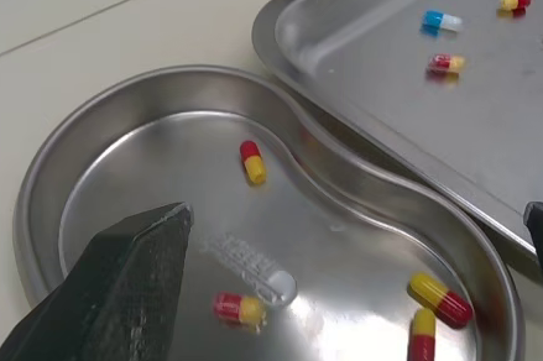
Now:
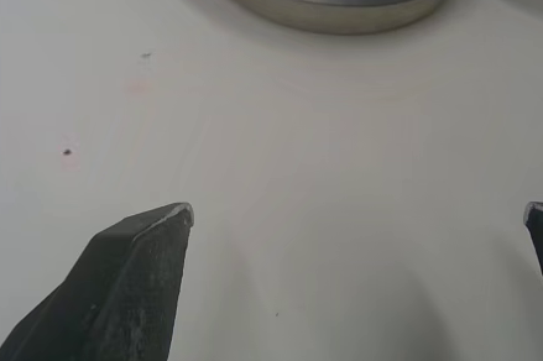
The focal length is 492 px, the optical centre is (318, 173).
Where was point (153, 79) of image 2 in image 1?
out of view
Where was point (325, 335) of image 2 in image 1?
out of view
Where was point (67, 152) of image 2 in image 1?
out of view
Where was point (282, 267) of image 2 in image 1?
out of view
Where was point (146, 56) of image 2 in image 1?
out of view
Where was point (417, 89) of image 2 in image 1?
out of view
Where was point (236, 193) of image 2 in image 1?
out of view
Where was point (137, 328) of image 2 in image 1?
on the gripper
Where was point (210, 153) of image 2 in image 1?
out of view
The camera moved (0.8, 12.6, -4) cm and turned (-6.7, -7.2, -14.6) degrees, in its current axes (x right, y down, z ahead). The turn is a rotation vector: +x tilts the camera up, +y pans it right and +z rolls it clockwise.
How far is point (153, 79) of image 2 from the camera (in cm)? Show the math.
In image 1: out of view, so can't triangulate
Estimated depth ≈ 16.1 cm
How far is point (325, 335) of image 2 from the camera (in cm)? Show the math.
In image 1: out of view, so can't triangulate
Estimated depth ≈ 12.6 cm
